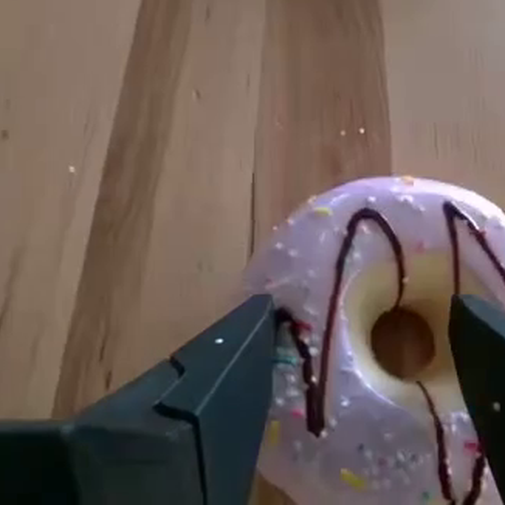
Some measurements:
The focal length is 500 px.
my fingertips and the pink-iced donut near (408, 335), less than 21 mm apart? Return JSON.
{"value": true}
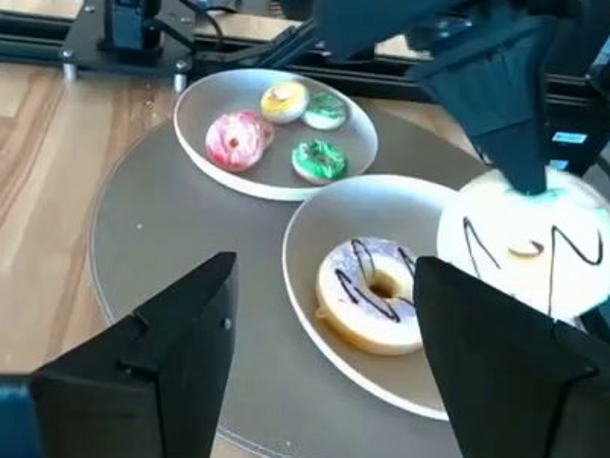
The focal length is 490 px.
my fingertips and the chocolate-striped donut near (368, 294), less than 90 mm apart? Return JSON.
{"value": false}
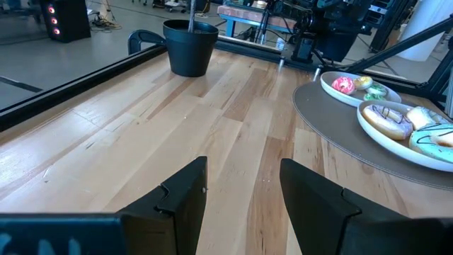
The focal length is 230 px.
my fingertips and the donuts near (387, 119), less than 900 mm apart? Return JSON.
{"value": true}
